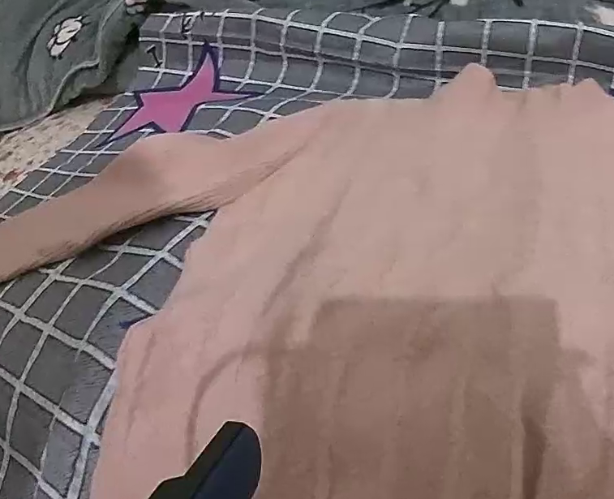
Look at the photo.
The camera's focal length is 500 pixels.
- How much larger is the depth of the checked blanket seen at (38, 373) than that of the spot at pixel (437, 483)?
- about 11.2 centimetres
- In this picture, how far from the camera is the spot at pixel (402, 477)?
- about 15.2 centimetres
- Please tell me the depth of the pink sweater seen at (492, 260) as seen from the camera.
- about 23.6 centimetres
